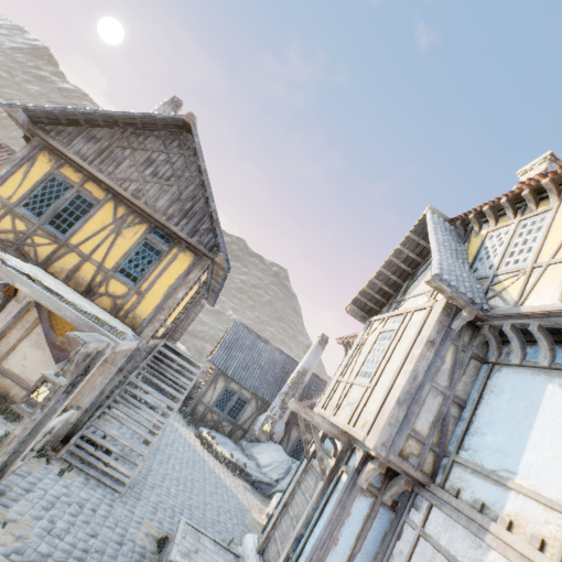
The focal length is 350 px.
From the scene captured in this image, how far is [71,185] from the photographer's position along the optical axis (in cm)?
1035

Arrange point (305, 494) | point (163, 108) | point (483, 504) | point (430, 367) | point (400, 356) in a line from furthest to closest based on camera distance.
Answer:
point (163, 108)
point (305, 494)
point (400, 356)
point (430, 367)
point (483, 504)

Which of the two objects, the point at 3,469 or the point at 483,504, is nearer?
the point at 483,504

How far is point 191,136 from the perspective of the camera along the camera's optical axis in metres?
11.0

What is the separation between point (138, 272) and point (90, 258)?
1.27 m

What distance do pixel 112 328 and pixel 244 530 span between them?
771cm

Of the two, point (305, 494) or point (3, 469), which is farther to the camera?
point (305, 494)

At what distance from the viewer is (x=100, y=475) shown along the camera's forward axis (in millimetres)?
9040

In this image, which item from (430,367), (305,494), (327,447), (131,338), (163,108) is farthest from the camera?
(163,108)

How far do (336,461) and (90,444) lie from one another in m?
6.92

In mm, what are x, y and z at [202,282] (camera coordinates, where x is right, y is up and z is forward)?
(-2805, -29, 13096)

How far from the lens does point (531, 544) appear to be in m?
3.98

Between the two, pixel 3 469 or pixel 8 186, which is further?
pixel 8 186

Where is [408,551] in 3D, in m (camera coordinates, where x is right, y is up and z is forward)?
(1.96, -4.10, 5.44)

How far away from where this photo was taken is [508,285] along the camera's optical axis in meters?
6.05

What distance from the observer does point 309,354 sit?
70.6 ft

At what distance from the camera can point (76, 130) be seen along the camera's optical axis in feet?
34.0

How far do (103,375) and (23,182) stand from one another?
5.70m

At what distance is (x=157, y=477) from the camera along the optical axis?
11.0 m

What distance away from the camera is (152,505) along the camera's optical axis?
30.9ft

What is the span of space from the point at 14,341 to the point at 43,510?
447 centimetres

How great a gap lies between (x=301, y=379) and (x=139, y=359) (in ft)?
38.7

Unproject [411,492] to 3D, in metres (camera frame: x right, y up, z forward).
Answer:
(2.26, -3.60, 6.07)
